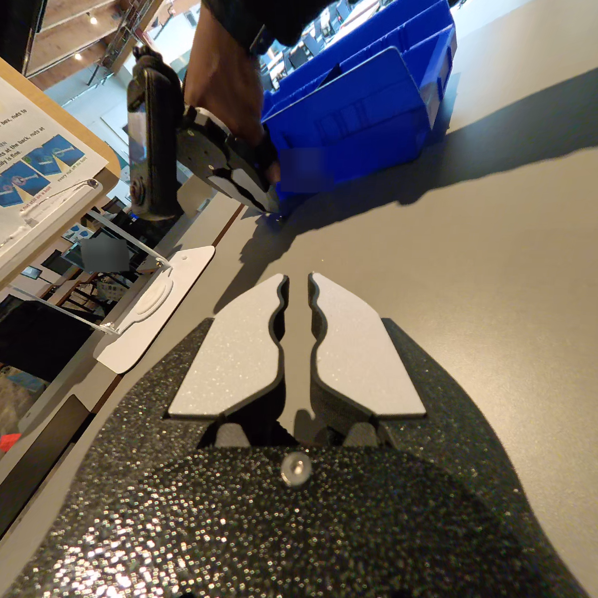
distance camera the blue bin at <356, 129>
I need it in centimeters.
roughly 26.0 cm

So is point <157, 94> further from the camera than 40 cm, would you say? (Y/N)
N

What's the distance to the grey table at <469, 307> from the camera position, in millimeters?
roughly 153 mm

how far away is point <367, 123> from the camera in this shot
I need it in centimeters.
roughly 25.1 cm

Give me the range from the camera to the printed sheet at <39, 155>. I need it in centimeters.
roughly 34.0 cm

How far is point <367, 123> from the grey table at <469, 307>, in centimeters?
roughly 20.8 cm

